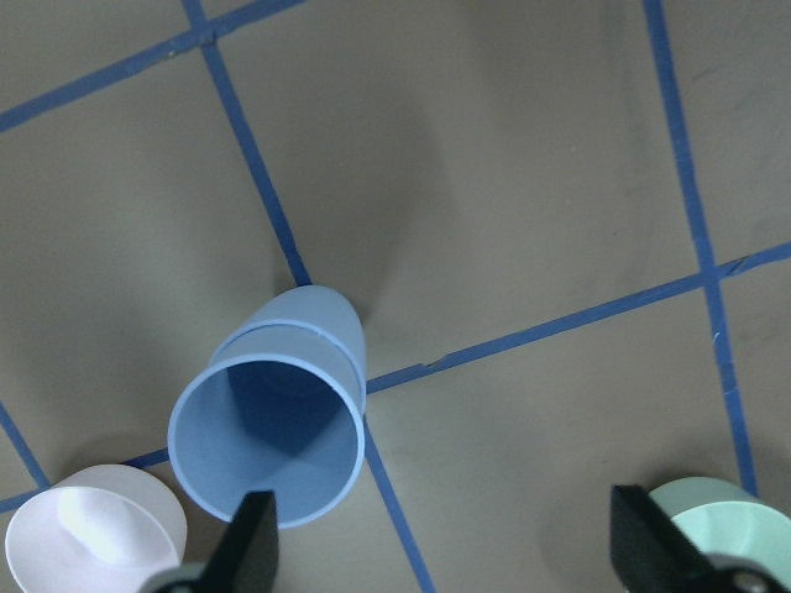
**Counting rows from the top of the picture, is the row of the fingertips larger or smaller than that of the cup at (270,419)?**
larger

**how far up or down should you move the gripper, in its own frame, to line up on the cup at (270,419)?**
down by 28 mm

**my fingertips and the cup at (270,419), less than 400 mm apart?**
yes

